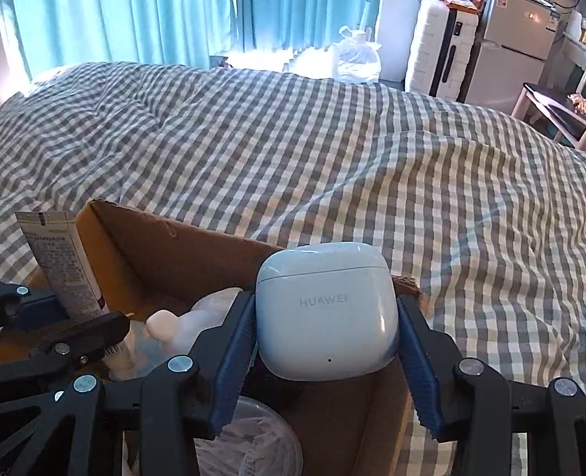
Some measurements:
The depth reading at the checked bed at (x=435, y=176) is 32.8 cm.
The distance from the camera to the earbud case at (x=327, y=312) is 10.4 cm.
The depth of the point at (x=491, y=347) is 21.8 cm.
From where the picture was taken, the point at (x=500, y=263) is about 26.1 cm away.
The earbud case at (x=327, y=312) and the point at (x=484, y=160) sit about 33.6 cm from each other.
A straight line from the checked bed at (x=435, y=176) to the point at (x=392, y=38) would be 184.9 cm long.
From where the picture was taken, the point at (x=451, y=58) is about 135.0 cm away.
